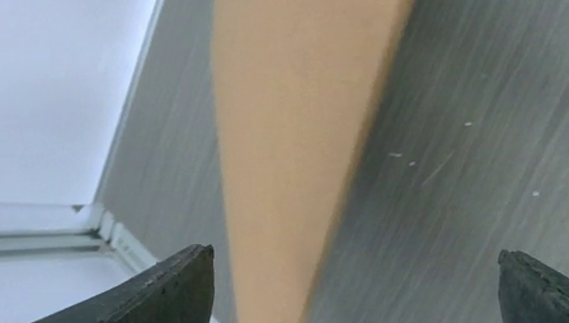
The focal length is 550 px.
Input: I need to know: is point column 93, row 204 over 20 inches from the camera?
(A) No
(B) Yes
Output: B
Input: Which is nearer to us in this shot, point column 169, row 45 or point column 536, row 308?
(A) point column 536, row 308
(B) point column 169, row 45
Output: A
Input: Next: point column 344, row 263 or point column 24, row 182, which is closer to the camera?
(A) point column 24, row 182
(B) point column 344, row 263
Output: B
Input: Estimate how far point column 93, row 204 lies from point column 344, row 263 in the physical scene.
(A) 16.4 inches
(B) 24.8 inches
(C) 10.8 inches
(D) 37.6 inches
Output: A
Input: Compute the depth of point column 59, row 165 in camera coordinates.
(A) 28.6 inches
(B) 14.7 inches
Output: A
